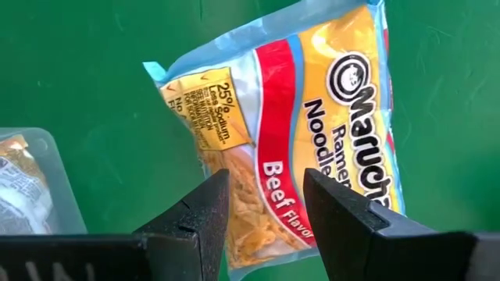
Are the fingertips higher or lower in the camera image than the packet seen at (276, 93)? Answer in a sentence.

In the camera image, the fingertips appear lower than the packet seen at (276, 93).

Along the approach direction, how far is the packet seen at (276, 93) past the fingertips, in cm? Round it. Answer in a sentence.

Looking down the gripper's axis, the fingertips are behind the packet seen at (276, 93) by 2 cm.

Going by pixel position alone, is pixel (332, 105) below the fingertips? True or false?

False.

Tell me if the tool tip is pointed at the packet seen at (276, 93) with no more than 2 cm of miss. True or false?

false

